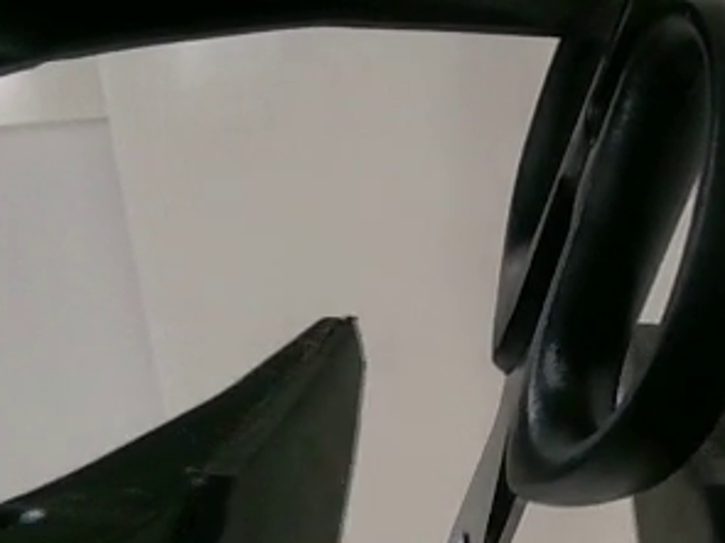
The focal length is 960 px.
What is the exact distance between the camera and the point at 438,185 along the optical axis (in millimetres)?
722

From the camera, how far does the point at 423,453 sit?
2.563 ft

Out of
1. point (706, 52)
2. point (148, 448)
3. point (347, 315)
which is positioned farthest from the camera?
point (347, 315)

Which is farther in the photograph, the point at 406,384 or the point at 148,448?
the point at 406,384

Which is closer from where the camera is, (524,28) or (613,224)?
(613,224)

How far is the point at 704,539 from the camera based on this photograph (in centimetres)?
7.7

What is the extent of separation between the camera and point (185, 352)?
0.793 m

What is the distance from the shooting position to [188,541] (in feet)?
0.265

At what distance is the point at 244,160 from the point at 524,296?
2.105 ft

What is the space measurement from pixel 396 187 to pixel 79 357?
291mm

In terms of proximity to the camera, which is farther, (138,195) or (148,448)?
(138,195)

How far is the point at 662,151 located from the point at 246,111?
665 millimetres

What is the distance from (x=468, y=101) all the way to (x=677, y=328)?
0.643m

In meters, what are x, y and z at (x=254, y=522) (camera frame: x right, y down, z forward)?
(-0.010, 0.024, 0.098)

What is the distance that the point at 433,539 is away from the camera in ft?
2.624

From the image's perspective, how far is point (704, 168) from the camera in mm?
73

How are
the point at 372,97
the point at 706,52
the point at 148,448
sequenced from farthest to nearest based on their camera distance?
the point at 372,97 → the point at 148,448 → the point at 706,52

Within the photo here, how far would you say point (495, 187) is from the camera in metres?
0.714

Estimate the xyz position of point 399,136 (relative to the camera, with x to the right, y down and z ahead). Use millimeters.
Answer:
(29, -101, 718)

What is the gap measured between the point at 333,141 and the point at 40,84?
221 mm

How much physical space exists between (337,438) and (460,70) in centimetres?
58.9

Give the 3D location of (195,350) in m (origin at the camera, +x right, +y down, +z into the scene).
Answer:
(-0.128, 0.061, 0.792)

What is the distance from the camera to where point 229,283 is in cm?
77.1
